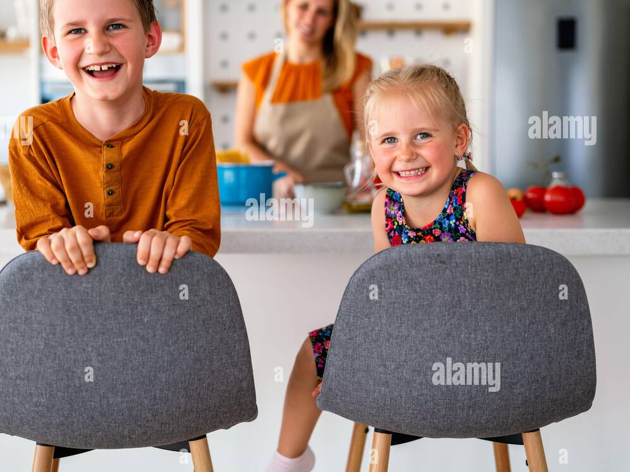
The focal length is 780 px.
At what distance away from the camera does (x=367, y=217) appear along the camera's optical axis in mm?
1600

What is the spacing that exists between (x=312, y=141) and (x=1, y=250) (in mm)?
1167

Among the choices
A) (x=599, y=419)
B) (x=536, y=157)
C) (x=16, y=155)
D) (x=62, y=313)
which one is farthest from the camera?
(x=536, y=157)

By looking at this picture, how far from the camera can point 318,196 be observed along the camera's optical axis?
1613mm

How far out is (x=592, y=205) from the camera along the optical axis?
2005 millimetres

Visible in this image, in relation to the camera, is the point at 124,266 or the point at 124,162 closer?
the point at 124,266

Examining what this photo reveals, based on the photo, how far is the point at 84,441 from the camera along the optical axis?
90 cm

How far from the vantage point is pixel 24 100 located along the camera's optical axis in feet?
11.6

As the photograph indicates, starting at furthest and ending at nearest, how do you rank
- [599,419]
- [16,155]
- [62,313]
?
[599,419]
[16,155]
[62,313]

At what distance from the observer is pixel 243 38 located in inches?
134

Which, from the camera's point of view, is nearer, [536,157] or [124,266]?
[124,266]

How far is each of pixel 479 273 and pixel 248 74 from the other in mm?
1566

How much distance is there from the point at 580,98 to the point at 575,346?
255 centimetres

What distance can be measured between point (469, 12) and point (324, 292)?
224cm

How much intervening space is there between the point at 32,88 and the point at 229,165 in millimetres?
1866

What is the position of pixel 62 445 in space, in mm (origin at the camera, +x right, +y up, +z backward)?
(-300, -249, -909)

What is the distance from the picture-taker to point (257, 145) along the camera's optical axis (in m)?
2.30

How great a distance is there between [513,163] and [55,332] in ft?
8.90

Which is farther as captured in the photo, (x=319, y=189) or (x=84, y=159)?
(x=319, y=189)

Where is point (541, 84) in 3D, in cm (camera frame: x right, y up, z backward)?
(94, 63, -326)

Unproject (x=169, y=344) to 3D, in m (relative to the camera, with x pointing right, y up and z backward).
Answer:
(-0.17, -0.12, -0.88)

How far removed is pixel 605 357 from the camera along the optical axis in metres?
1.55

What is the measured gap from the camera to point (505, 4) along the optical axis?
3254 mm
